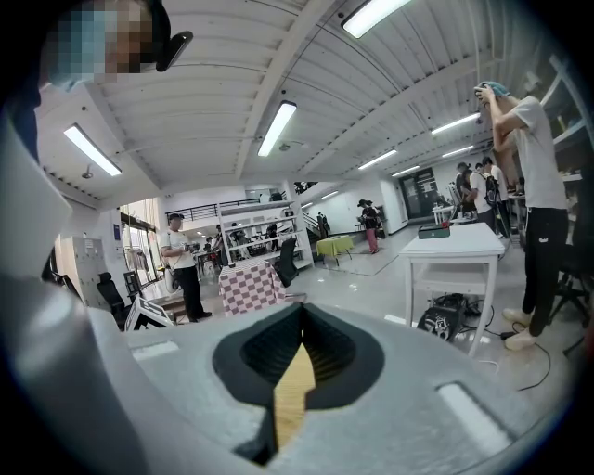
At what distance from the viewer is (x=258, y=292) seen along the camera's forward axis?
5.343 feet

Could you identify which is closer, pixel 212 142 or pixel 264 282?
pixel 264 282

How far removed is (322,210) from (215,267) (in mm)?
4664

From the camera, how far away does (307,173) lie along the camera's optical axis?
15.134ft

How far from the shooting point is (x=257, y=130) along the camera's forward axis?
7.021 ft

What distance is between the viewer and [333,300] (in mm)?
1947

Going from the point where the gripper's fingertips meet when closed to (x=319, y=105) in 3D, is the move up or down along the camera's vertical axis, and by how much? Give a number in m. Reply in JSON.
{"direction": "up", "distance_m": 2.209}

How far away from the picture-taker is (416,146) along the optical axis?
332.3cm

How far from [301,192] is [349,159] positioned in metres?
2.174

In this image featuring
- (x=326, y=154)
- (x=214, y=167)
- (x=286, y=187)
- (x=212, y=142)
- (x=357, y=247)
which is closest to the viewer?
(x=212, y=142)

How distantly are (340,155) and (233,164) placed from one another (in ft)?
9.799

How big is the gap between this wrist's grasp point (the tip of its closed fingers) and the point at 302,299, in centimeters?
225.9

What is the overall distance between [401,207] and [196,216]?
7.828 meters

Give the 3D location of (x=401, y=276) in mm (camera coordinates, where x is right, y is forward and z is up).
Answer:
(1681, 1953, -684)

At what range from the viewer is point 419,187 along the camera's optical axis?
4238mm

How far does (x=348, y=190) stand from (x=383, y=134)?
2.640 meters

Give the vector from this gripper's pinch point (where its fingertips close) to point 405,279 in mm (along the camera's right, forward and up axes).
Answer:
(1664, 1724, -641)

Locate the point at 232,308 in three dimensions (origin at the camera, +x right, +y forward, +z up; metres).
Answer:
(-0.802, 1.486, -0.883)

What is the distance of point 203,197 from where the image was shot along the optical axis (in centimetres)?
423.8

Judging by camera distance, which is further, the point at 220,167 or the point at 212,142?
the point at 220,167

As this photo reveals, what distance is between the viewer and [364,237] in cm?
551.6

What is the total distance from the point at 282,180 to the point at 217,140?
2.331 meters

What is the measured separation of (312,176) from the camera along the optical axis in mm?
4707

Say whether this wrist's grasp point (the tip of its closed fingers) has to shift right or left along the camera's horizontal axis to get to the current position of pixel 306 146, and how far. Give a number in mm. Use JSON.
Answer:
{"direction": "right", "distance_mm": 163}

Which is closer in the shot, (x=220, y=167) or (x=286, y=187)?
(x=220, y=167)

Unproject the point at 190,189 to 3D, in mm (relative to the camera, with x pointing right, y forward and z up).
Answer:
(-2690, 2885, 1136)

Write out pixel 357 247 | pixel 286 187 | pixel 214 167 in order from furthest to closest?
pixel 357 247
pixel 286 187
pixel 214 167
